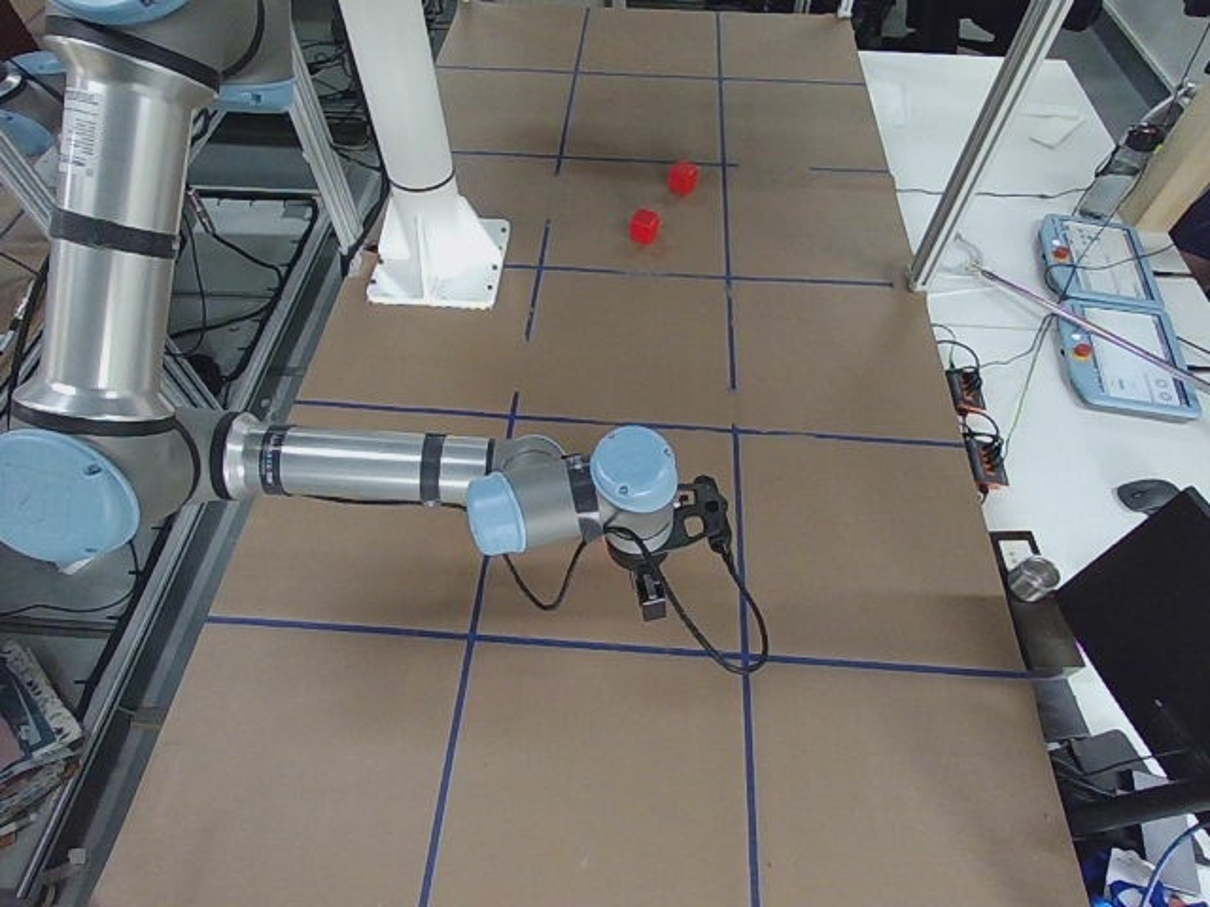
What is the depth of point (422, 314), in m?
1.41
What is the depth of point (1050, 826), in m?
0.88
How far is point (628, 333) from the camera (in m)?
1.38
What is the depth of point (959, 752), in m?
0.93
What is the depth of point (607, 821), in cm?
88.8
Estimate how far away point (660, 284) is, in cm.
145.9
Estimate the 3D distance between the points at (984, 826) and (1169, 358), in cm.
110.4
